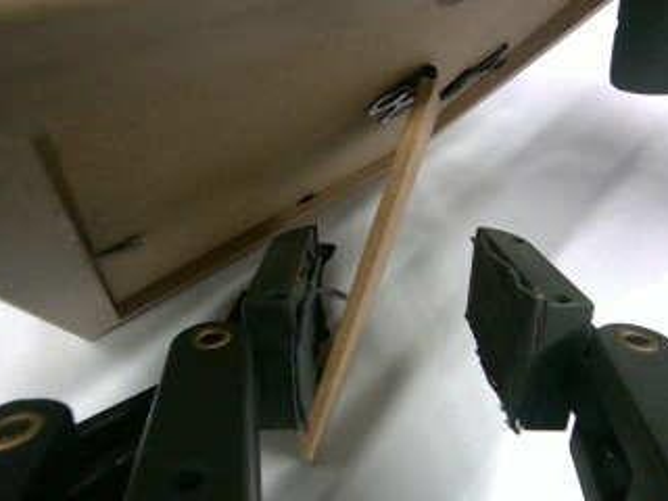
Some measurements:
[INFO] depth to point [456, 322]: 14 cm
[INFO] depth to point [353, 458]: 11 cm
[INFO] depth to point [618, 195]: 18 cm
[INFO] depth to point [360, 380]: 12 cm
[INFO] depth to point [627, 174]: 19 cm
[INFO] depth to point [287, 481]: 11 cm
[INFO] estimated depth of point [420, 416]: 12 cm
